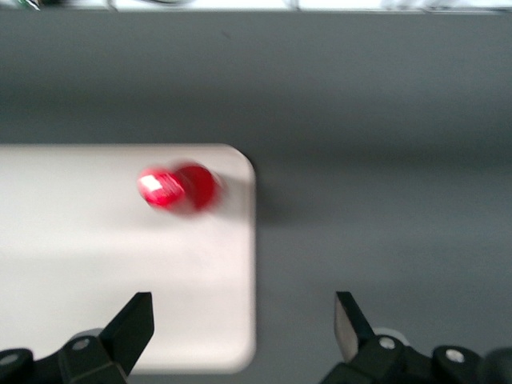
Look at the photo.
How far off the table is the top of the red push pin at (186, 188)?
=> About 135 mm
